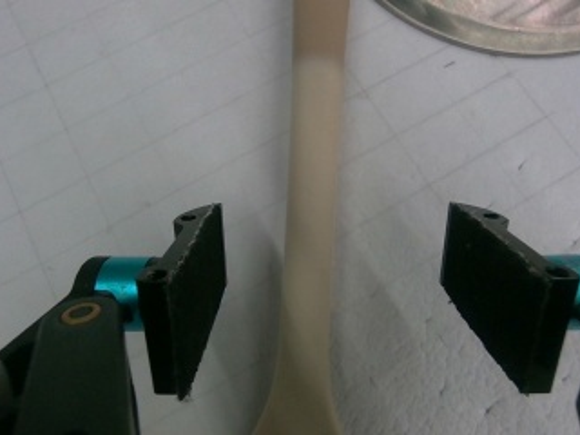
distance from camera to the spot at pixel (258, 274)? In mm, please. 120
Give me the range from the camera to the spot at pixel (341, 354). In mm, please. 113
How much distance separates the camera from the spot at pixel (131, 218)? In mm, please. 125
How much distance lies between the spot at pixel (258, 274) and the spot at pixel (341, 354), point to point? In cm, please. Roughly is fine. 3
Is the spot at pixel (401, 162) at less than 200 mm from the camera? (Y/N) Y
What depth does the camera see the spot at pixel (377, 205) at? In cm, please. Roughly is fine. 12
